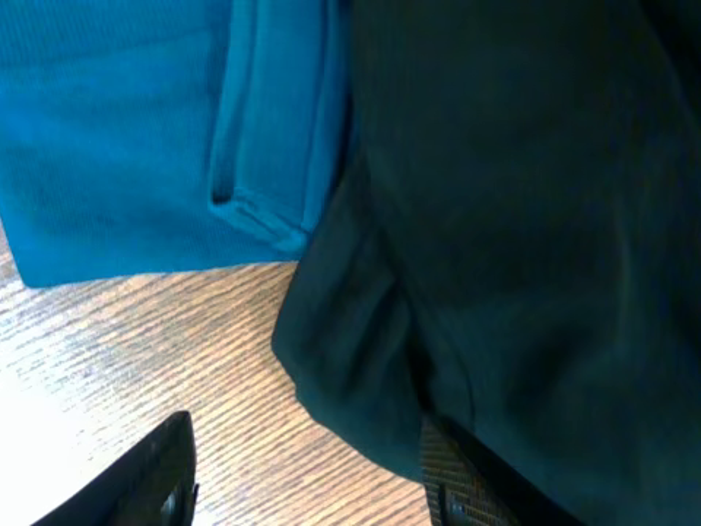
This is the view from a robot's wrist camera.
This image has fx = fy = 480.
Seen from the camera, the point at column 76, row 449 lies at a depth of 0.140 m.
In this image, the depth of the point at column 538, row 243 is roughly 0.145 m.
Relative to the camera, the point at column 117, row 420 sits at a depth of 0.142 m.
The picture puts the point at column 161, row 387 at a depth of 0.144 m.
